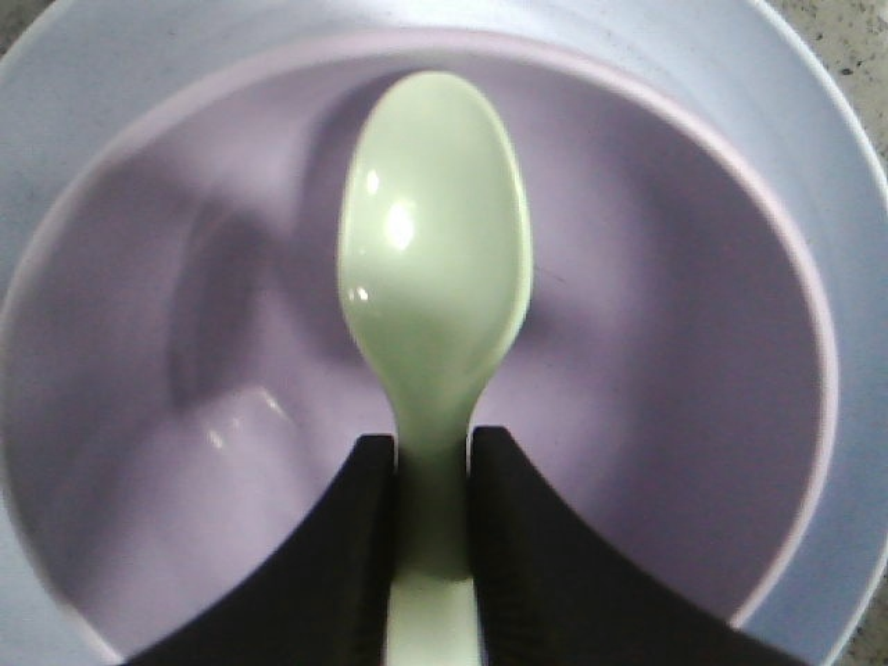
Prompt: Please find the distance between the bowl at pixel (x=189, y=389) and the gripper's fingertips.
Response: ~0.069 m

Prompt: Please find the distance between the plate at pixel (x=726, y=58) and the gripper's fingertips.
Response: ~0.120 m

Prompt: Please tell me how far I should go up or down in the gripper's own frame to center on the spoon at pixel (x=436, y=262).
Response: up: 0.035 m

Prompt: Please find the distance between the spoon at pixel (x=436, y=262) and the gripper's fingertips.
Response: ~0.037 m

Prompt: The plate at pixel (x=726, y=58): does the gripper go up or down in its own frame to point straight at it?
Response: up

